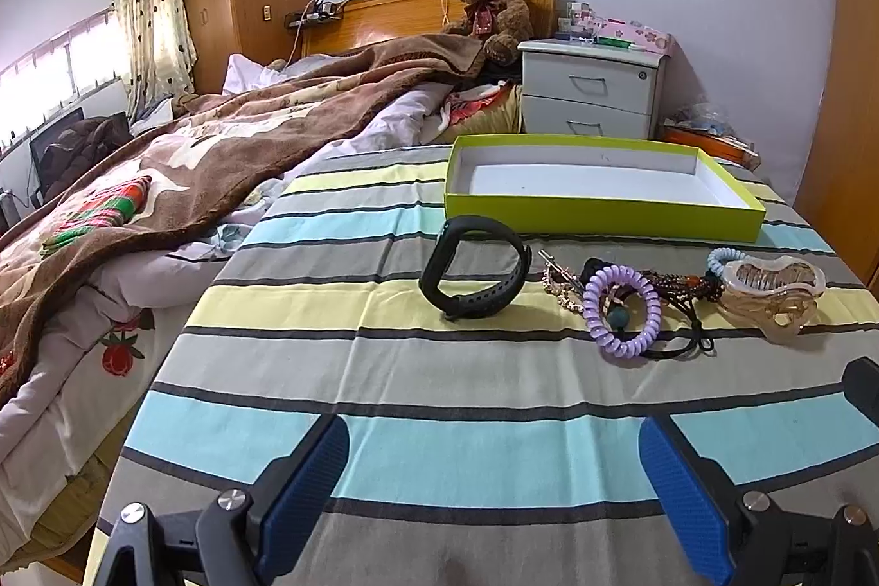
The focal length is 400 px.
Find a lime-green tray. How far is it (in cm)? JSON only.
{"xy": [535, 183], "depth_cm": 36.7}
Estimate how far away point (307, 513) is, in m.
0.079
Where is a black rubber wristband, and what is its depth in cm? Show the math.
Pixel: (492, 299)
Edges: (433, 251), (520, 291)
Span in the image = sqrt((520 - 433)**2 + (291 - 251)**2) = 96 px
True span ~ 5.4 cm
Distance = focal length * true span / span in the image = 400 * 5.4 / 96 = 22.5 cm
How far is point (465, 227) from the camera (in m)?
0.200
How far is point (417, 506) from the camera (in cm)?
15.0
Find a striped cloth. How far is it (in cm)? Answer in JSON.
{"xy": [496, 549], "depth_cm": 13.6}
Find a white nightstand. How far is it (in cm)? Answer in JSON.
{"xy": [578, 90], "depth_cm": 98.6}
